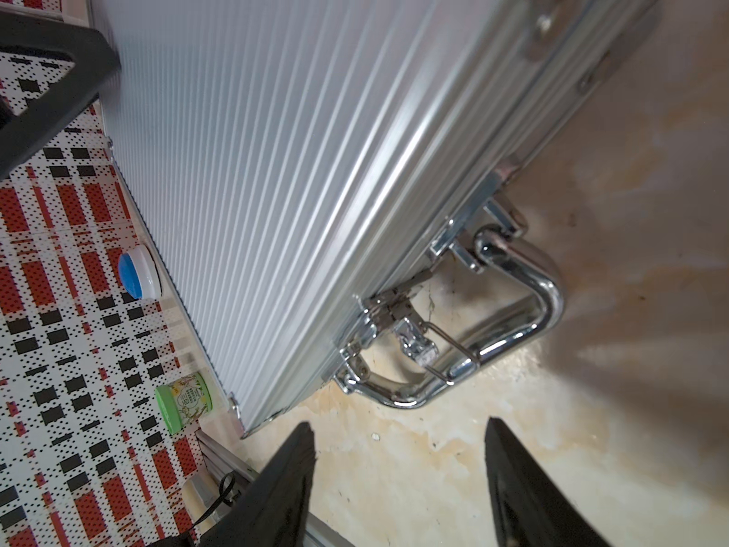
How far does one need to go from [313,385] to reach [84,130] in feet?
2.417

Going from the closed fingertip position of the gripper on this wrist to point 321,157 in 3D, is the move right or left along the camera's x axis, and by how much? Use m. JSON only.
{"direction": "left", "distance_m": 0.019}

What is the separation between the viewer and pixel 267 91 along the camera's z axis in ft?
0.276

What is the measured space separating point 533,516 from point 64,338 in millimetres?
729

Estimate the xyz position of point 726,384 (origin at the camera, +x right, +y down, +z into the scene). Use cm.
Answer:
(9.3, 2.7, 7.1)

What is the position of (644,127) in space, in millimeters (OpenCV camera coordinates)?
(71, -34, 71)

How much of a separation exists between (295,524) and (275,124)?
101mm

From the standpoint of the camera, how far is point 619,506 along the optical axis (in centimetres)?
9.5

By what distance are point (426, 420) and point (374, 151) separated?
0.422 ft

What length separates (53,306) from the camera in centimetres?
55.1

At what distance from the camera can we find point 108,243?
60.7 centimetres

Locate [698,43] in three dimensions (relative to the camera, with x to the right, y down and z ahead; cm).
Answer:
(7.5, -4.8, 6.2)

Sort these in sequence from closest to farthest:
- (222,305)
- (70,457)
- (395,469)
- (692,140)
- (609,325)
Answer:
(692,140) → (609,325) → (222,305) → (395,469) → (70,457)

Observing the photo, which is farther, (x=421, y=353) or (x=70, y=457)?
(x=70, y=457)

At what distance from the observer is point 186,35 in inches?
4.21

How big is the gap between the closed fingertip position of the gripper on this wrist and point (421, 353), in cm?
2.9

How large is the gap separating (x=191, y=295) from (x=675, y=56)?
195mm

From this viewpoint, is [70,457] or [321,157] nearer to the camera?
[321,157]

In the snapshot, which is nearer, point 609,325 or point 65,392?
point 609,325

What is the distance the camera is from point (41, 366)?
535 millimetres

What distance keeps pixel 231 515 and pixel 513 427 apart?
10.0 cm

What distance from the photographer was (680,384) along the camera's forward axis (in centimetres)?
7.7

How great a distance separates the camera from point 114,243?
2.009 feet

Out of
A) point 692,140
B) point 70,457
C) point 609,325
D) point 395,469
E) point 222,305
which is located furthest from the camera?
point 70,457

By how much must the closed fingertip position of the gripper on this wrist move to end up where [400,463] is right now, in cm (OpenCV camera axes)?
(1.2, 5.0, 7.7)

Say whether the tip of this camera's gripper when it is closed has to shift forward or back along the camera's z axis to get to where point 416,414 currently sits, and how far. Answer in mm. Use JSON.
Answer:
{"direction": "forward", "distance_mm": 59}

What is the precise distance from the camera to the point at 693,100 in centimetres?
6.4
